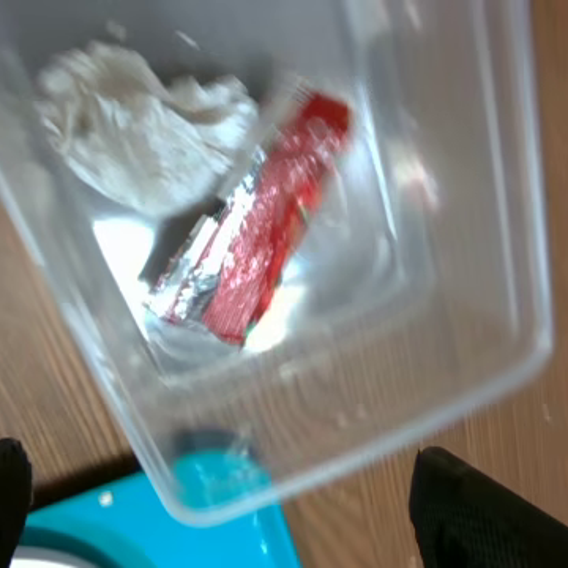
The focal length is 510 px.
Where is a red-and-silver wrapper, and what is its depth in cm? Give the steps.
Position in the image: (212, 294)
Endpoints: (228, 194), (298, 242)
Size in pixels = √((298 − 228)² + (242 − 194)²) = 85 px
Actual size ≈ 4.1 cm
Distance = focal length × actual size ÷ size in pixels = 510 × 4.1 ÷ 85 = 24.6 cm
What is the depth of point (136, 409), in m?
0.300
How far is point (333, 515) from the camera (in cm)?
37.2
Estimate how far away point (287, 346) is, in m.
0.315
